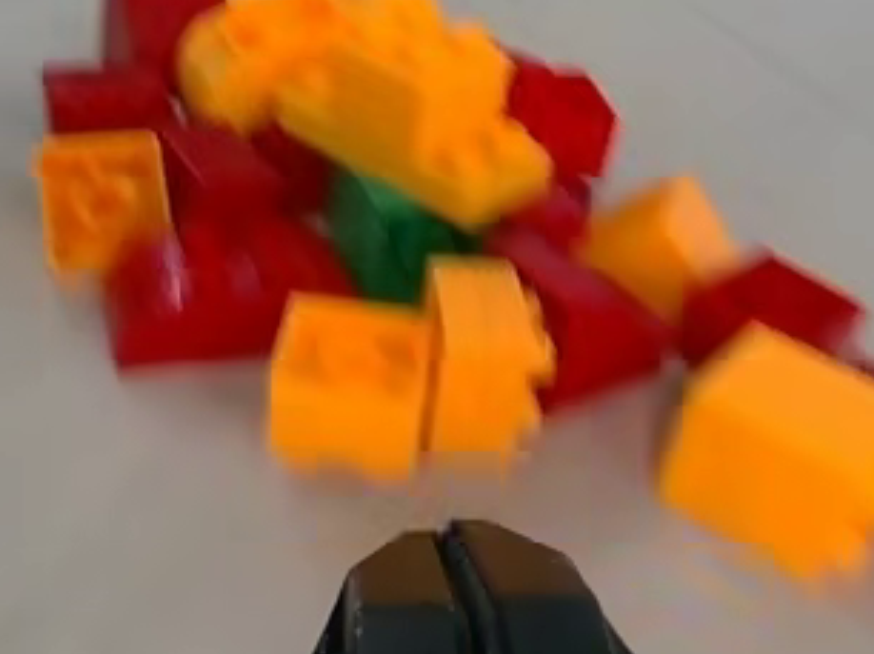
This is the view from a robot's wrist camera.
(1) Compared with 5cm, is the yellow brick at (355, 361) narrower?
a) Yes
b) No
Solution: a
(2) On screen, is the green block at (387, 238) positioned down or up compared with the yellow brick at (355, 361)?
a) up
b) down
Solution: a
